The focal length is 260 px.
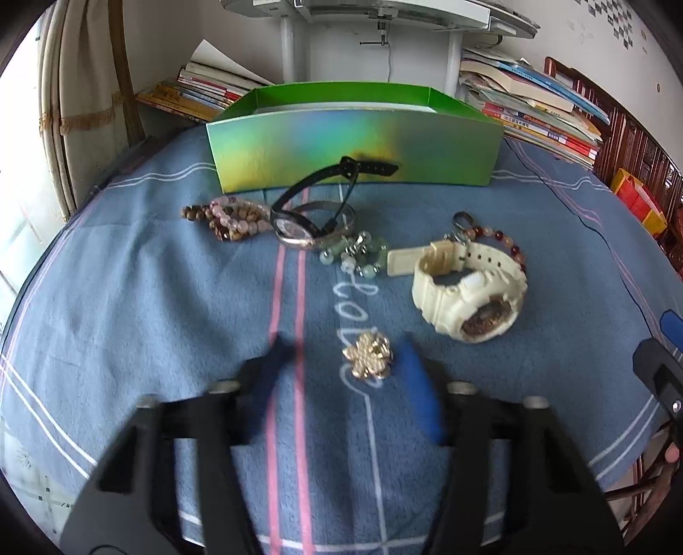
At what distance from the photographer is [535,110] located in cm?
30.1

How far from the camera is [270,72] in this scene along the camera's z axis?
452 mm

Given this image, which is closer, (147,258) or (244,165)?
(147,258)

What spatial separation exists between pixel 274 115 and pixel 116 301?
0.19m

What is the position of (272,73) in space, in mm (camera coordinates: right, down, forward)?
(-153, -443, 453)

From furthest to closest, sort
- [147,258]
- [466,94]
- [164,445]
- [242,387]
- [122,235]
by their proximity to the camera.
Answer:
1. [466,94]
2. [122,235]
3. [147,258]
4. [242,387]
5. [164,445]

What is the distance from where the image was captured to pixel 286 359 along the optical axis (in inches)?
4.83

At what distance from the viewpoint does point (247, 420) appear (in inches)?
2.78

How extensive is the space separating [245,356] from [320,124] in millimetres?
177

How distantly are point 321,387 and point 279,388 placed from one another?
0.02 m

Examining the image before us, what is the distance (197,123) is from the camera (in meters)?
0.41

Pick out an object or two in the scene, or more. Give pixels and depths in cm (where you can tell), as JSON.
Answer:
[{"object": "gold flower brooch", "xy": [366, 354], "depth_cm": 11.6}, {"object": "silver bangle", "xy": [313, 217]}, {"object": "open shiny green box", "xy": [349, 149], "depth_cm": 20.8}, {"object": "cream watch", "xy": [468, 295], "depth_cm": 10.7}]

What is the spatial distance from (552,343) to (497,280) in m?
0.08

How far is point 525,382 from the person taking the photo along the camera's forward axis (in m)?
0.11

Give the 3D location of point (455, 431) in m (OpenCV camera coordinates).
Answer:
(0.035, 0.049, 0.063)

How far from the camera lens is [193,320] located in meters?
0.14

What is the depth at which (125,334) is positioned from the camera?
125 mm

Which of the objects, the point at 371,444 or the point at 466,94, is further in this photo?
the point at 466,94
